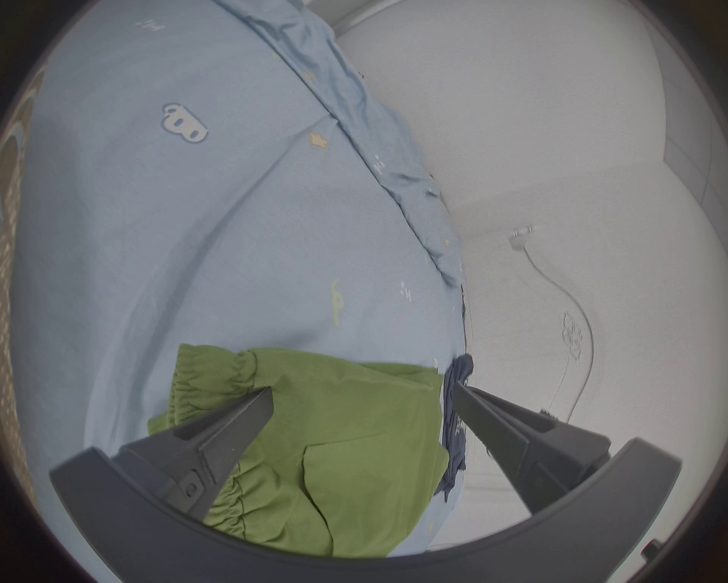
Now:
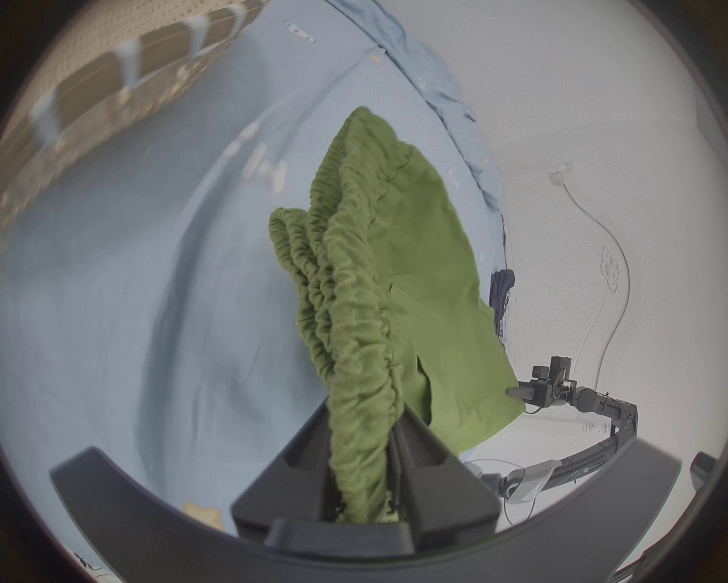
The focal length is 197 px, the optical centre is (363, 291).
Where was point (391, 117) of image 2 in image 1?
[317, 253]
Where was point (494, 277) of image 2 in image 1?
[451, 368]
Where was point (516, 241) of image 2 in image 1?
[475, 312]
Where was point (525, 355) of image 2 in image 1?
hidden
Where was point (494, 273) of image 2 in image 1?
[452, 363]
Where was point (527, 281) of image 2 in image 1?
[487, 354]
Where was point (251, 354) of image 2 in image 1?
out of view
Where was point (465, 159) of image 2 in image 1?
[424, 245]
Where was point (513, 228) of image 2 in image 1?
[472, 297]
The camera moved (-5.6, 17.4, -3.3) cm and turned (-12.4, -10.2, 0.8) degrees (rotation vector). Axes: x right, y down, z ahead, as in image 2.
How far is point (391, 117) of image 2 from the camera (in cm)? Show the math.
Match in image 1: (317, 253)
Lens distortion: too large to triangulate
Depth by eye ~ 23.1 cm
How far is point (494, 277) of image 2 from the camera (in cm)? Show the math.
Match in image 1: (451, 368)
Lens distortion: too large to triangulate
Depth by eye ~ 61.4 cm
